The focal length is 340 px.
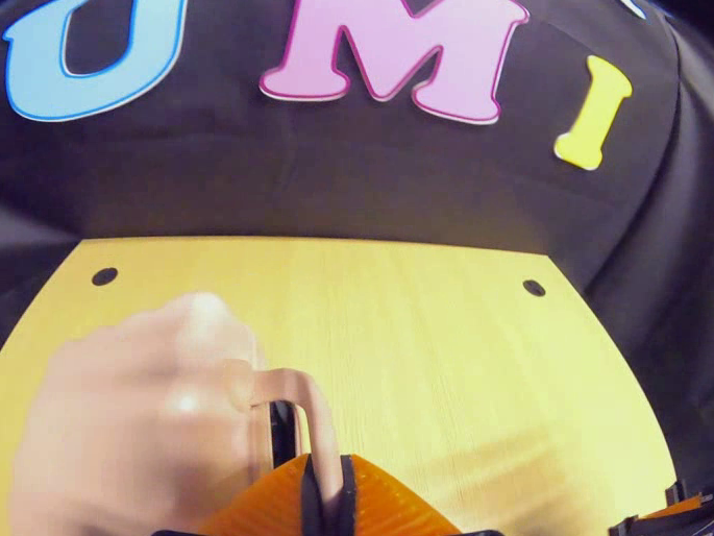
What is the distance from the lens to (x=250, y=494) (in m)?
0.083

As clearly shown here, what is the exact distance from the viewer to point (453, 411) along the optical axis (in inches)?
14.65

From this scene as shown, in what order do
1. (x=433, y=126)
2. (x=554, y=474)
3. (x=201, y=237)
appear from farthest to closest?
(x=201, y=237)
(x=433, y=126)
(x=554, y=474)

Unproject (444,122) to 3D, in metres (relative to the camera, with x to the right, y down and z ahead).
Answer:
(0.127, -0.238, 0.426)

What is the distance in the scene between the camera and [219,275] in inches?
20.77

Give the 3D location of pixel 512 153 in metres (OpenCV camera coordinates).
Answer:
(0.250, -0.213, 0.468)

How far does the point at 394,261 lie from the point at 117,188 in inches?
20.45

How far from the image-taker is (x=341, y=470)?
0.343 ft

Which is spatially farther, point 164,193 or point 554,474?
point 164,193

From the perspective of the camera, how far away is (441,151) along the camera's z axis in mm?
466

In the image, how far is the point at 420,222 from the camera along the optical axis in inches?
22.72

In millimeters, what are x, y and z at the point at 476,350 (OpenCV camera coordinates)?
(182, 136, 463)

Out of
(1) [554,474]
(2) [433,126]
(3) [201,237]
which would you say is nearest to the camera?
(1) [554,474]

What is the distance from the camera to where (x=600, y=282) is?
70.9 centimetres

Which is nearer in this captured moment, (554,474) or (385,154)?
(554,474)

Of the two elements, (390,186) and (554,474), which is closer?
(554,474)

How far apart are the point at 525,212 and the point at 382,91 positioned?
0.363 meters

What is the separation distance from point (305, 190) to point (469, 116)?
0.914ft

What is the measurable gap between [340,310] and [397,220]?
204 millimetres

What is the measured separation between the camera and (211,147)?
419mm

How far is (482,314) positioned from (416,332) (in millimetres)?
134

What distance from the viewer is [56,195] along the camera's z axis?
1.377 ft

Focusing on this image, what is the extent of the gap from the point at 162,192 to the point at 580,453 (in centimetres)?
78.6
